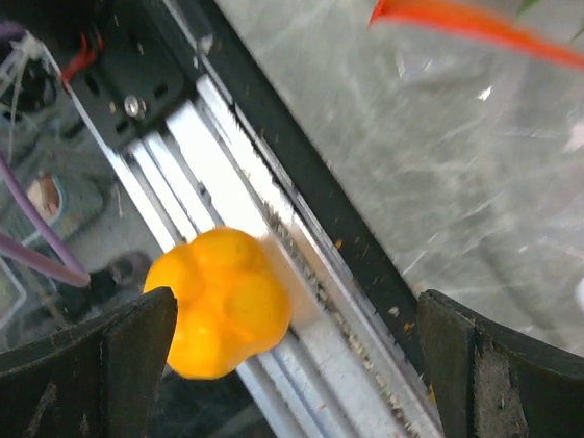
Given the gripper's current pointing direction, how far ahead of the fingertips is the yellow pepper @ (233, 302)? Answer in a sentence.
To be level with the yellow pepper @ (233, 302), the gripper must still advance 0.8 in.
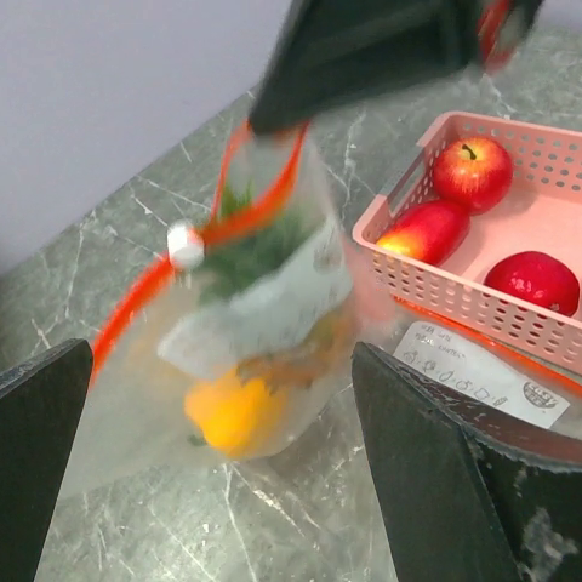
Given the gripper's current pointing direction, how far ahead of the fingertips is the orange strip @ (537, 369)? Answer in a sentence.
To be level with the orange strip @ (537, 369), the gripper must still advance 5.4 in.
